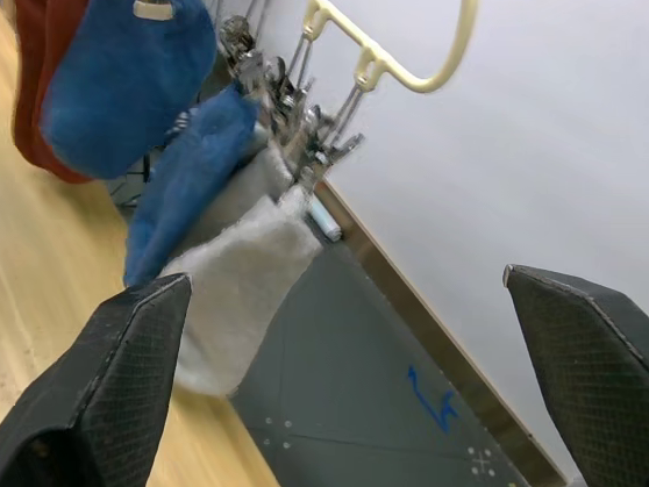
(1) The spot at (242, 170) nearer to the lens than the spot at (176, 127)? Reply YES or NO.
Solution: YES
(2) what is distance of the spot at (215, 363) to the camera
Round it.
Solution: From the lens, the spot at (215, 363) is about 34 cm away.
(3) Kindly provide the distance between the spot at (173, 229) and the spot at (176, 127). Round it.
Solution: distance from the spot at (173, 229) to the spot at (176, 127) is roughly 9 cm
